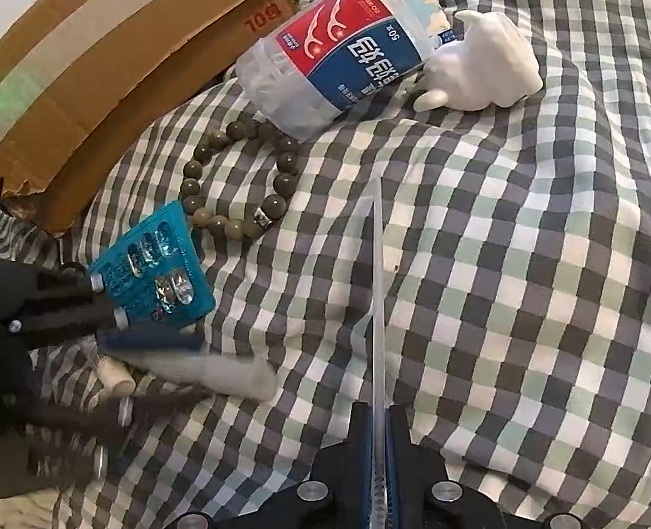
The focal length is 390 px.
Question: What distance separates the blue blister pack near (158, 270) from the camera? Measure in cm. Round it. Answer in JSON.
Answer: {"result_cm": 19}

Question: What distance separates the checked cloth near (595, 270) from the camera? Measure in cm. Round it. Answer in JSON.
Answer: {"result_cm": 12}

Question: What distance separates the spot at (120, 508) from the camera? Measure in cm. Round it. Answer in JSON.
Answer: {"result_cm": 16}

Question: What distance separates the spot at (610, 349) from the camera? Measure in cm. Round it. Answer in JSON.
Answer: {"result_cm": 11}

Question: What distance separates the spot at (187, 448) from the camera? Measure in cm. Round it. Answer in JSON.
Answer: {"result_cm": 18}

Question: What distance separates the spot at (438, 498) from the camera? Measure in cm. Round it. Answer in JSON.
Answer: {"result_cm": 7}

